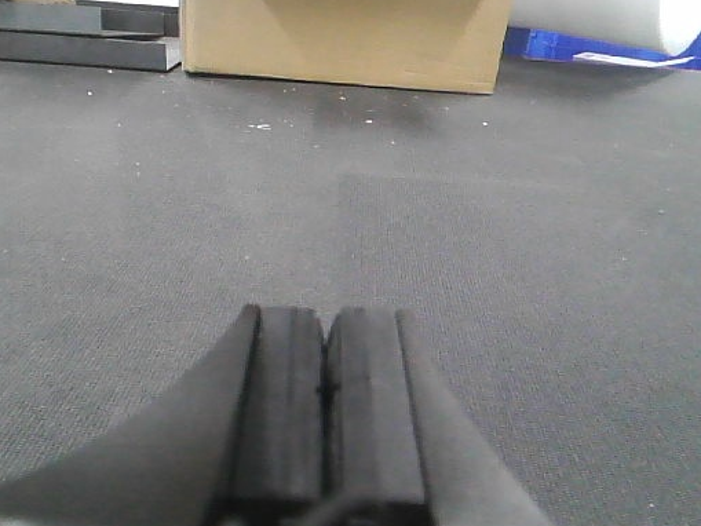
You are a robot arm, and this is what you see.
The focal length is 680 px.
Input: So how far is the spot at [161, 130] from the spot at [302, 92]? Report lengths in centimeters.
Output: 24.5 cm
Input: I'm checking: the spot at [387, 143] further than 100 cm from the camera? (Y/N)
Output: N
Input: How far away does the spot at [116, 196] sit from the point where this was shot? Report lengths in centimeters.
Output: 51.8 cm
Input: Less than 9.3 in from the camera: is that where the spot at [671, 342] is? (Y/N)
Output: N
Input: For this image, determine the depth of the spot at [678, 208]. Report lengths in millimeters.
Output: 611 mm
